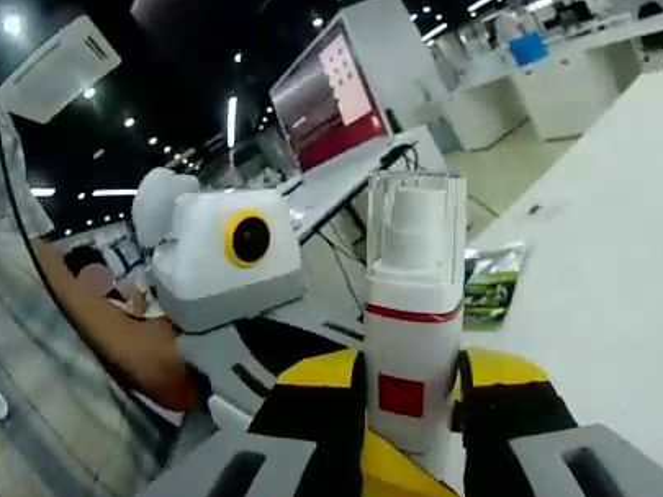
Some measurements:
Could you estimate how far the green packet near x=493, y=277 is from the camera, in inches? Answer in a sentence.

The estimated depth of the green packet near x=493, y=277 from the camera is 15.8 in.

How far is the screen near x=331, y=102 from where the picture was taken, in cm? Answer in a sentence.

Seen from the camera, the screen near x=331, y=102 lies at a depth of 60.5 cm.

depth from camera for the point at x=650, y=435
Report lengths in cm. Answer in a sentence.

From where the picture was taken, the point at x=650, y=435 is about 13.0 cm away.

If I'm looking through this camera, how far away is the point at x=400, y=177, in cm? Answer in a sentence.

The point at x=400, y=177 lies at roughly 10.8 cm from the camera.

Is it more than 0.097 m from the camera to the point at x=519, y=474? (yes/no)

no

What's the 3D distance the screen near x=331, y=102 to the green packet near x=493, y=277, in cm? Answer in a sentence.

The distance of the screen near x=331, y=102 from the green packet near x=493, y=277 is about 42.5 cm.

